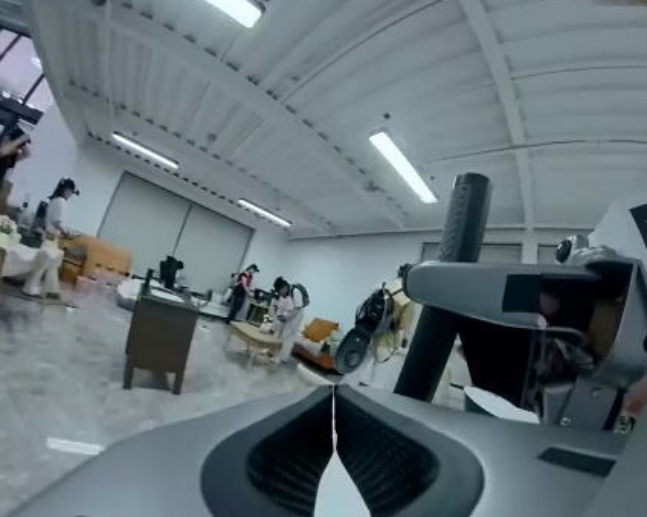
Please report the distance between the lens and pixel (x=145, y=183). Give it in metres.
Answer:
around 4.155 metres
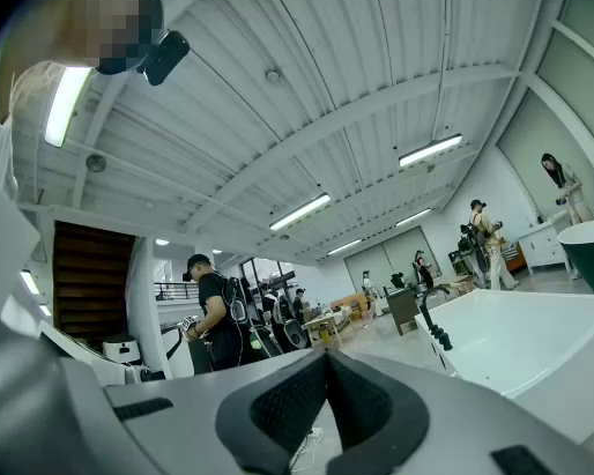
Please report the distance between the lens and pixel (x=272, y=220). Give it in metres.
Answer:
around 3.688 metres
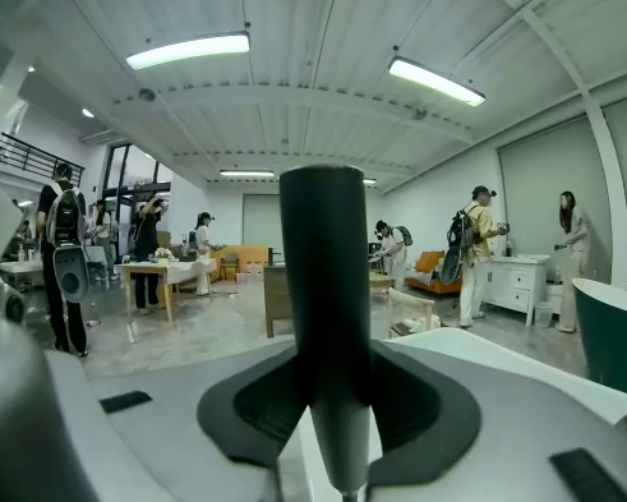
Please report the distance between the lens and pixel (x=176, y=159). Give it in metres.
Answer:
around 3.573 metres
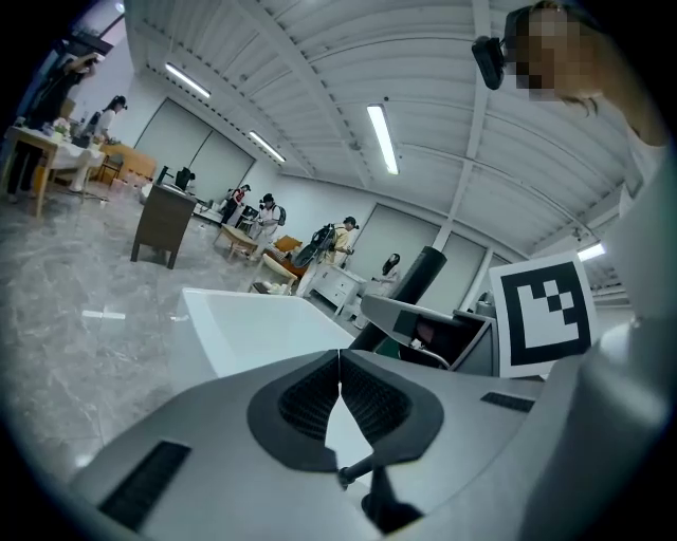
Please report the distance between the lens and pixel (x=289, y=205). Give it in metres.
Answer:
around 4.752 metres
